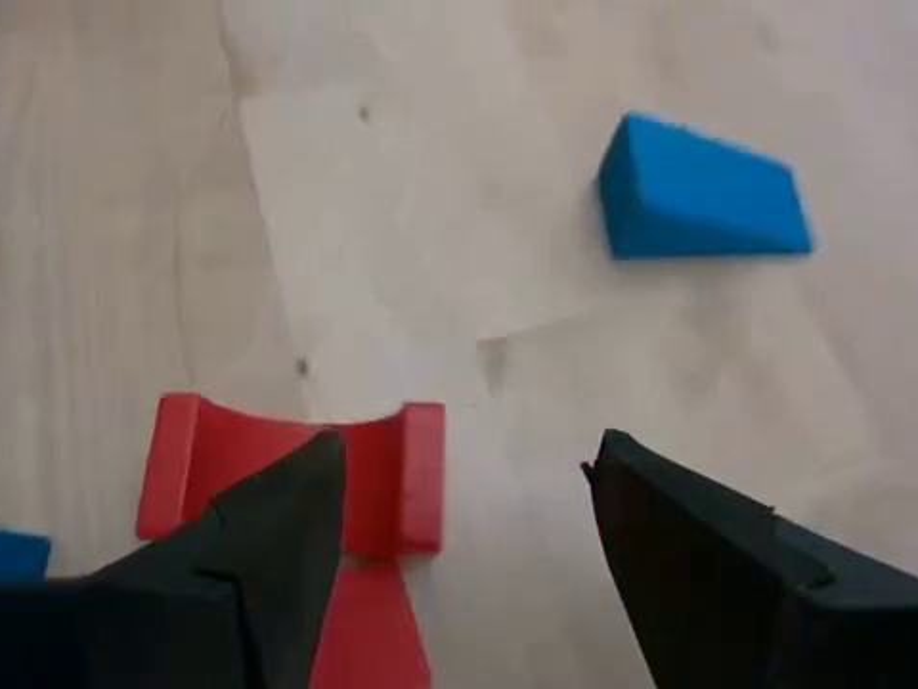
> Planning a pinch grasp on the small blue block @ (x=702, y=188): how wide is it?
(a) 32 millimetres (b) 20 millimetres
a
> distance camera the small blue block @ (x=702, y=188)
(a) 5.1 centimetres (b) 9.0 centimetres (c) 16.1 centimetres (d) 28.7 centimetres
c
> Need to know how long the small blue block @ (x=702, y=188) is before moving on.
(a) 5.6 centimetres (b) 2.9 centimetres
a
